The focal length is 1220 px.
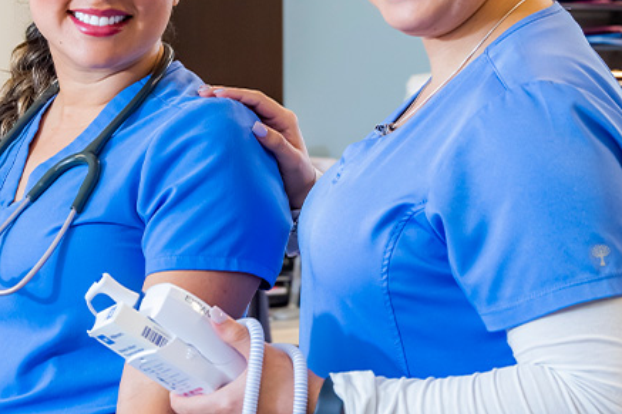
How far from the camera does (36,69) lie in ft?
5.06

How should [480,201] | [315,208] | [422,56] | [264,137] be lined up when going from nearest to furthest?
1. [480,201]
2. [315,208]
3. [264,137]
4. [422,56]

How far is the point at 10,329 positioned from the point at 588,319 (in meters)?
0.64

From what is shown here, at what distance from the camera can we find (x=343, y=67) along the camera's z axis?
3.53 m

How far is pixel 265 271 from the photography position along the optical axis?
3.91 ft

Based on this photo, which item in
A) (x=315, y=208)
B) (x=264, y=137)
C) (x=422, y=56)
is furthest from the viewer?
(x=422, y=56)

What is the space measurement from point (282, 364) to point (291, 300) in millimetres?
2610

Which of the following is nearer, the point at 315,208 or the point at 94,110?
the point at 315,208

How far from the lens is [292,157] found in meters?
1.28

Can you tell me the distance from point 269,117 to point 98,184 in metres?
0.21

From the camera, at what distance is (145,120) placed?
1.27 m

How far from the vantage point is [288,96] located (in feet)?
12.3

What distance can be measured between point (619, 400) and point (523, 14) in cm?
33

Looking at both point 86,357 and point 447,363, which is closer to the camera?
point 447,363

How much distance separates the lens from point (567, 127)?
2.73 feet

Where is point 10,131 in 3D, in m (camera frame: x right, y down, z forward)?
(-0.36, -0.09, 1.44)

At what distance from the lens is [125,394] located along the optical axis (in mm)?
1162

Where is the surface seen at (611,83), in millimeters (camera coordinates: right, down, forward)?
(222, -92, 910)

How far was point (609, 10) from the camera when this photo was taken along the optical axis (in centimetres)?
338

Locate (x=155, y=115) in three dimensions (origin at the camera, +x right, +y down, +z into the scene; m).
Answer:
(-0.16, -0.10, 1.27)

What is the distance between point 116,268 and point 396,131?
0.34m

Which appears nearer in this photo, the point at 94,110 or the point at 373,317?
the point at 373,317

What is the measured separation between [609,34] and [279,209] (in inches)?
81.5
